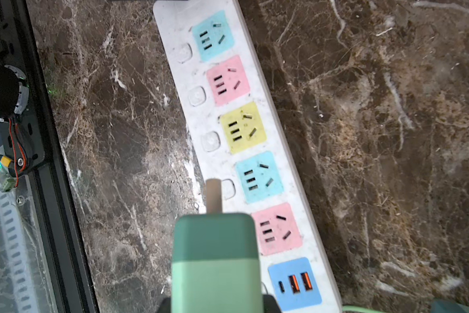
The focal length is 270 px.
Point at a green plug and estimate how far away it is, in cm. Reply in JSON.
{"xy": [217, 312], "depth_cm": 7.4}
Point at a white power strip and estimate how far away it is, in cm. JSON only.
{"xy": [233, 123], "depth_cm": 23.6}
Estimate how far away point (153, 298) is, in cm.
29.1
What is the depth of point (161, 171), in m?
0.291
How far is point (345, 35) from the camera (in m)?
0.234
